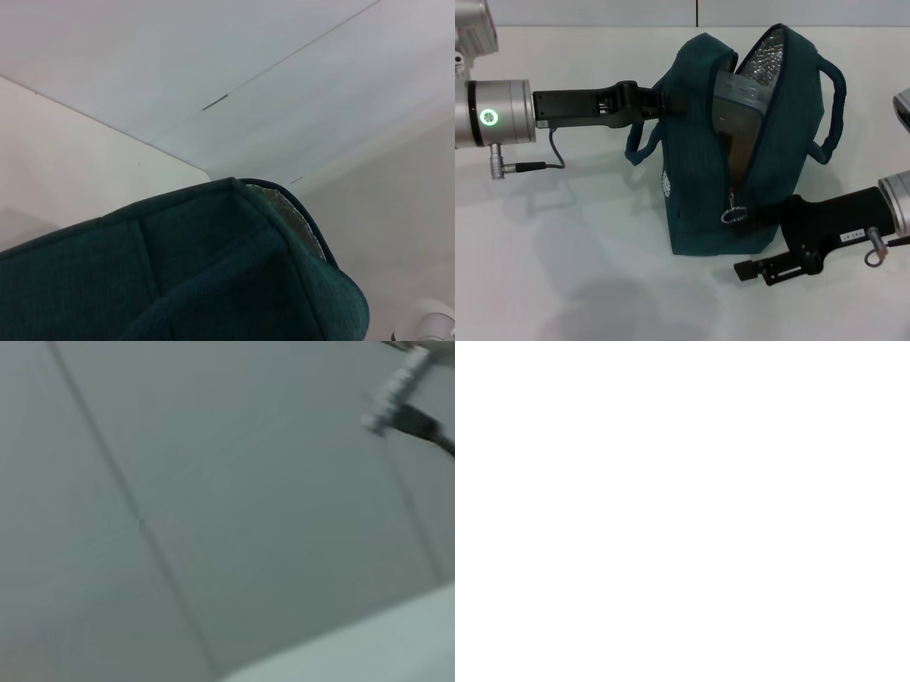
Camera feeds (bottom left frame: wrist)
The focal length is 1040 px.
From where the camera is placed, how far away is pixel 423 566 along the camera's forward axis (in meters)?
1.605

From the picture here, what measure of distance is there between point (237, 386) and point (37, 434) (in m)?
0.314

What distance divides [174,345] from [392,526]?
1.392 ft

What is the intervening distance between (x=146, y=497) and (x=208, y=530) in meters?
0.108

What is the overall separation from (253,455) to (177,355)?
0.182 meters

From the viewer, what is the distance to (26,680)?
1781mm

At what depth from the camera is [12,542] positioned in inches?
65.73

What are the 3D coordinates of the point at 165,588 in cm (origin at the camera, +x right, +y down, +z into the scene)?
(-10.0, 12.4, 167.1)

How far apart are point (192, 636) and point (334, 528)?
304 mm

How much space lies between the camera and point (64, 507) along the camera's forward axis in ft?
5.360

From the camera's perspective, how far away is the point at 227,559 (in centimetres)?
163.8

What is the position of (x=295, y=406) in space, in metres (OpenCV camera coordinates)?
(0.100, -0.151, 1.520)

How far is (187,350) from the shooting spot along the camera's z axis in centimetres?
150.4

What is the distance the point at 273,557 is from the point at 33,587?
39.8 cm

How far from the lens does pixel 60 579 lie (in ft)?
5.541

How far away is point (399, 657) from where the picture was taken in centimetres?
65.5

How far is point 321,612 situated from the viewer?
1.661m

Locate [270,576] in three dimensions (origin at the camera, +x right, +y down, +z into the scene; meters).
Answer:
(0.068, 0.103, 1.644)
